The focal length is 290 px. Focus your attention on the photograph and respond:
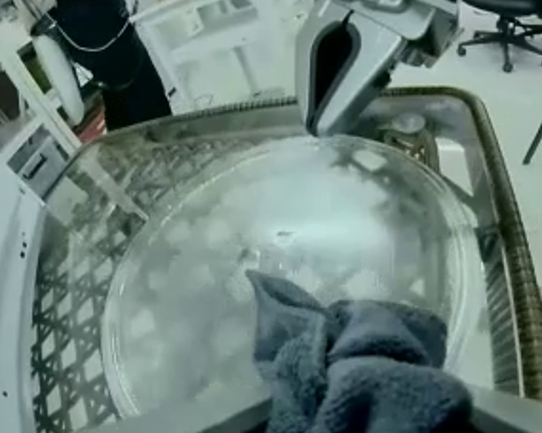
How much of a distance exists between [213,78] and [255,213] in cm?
265.0

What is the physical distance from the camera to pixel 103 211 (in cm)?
35.5

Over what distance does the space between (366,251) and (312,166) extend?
0.100 m

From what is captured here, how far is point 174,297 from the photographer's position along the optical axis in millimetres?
220

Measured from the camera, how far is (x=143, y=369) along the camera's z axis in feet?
0.605

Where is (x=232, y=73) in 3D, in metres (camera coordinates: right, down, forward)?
(-0.375, -1.245, 2.472)

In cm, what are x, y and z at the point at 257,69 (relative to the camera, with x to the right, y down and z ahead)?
(-14.3, -112.2, 214.3)

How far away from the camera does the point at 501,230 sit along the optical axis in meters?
0.145

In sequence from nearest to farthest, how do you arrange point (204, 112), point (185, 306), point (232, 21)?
point (185, 306)
point (204, 112)
point (232, 21)

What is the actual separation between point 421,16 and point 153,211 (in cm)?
30.0

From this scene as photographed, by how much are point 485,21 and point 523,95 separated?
1.402 m

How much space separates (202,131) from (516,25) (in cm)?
237.7

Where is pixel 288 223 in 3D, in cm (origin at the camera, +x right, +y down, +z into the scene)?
(1.3, 0.5, 22.7)

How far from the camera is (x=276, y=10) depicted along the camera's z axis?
95.1 cm

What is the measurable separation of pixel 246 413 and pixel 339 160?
0.211m

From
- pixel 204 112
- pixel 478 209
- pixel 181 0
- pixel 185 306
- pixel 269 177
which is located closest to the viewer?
pixel 478 209

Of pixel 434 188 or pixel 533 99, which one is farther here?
pixel 533 99

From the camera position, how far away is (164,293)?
0.223 meters

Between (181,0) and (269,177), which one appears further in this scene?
(181,0)

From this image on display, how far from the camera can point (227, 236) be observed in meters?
0.241

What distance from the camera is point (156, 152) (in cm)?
39.3

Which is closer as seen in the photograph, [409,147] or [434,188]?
[434,188]

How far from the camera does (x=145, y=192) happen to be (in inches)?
13.47
